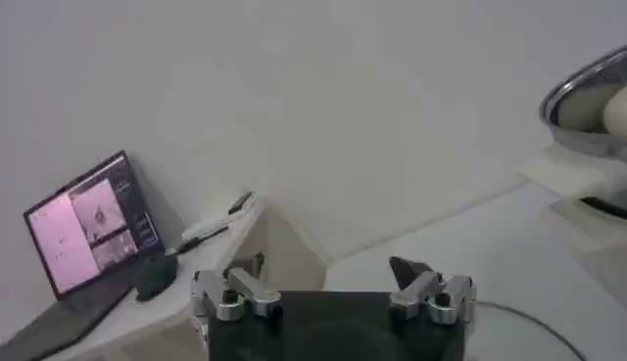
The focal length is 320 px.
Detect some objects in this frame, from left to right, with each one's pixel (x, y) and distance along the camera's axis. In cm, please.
1. black laptop: [90, 236]; 75.0 cm
2. black computer mouse: [156, 273]; 50.8 cm
3. black pen: [194, 242]; 63.4 cm
4. metal bowl: [610, 70]; 35.5 cm
5. white egg: [615, 110]; 33.7 cm

